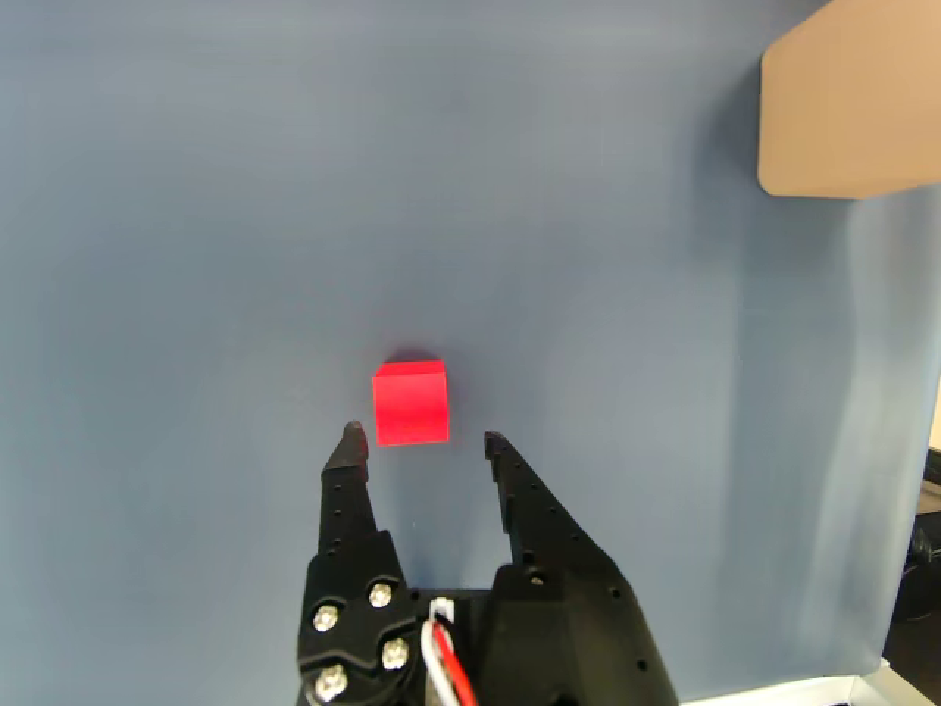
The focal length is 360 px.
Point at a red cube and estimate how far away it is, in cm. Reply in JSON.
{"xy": [410, 402], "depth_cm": 15.2}
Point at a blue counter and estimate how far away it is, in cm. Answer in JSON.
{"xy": [177, 221], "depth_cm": 16.8}
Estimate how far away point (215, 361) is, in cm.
17.9
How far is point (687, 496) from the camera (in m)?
0.204
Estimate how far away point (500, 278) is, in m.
0.181
